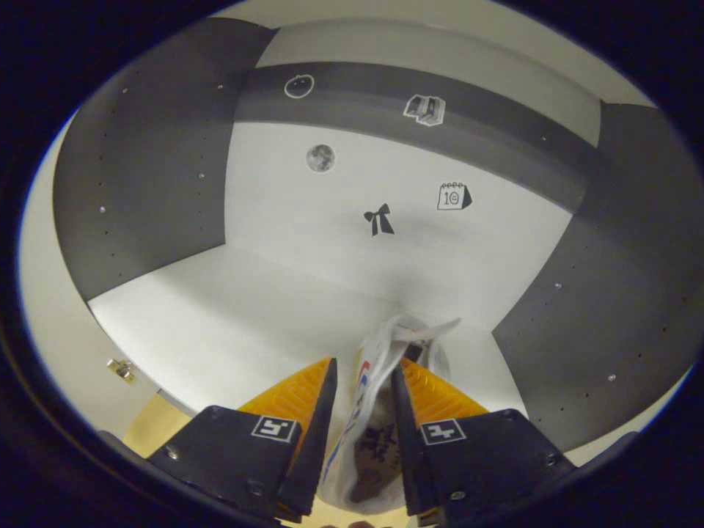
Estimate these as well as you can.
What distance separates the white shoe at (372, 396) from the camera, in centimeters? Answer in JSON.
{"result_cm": 10.9}
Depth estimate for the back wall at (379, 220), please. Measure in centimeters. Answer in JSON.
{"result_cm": 29.8}
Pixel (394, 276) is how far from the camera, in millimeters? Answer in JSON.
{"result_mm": 333}
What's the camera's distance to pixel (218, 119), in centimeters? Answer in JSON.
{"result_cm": 22.8}
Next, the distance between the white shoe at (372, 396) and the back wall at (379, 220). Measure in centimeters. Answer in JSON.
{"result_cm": 24.0}
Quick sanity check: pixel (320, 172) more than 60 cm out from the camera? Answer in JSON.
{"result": false}
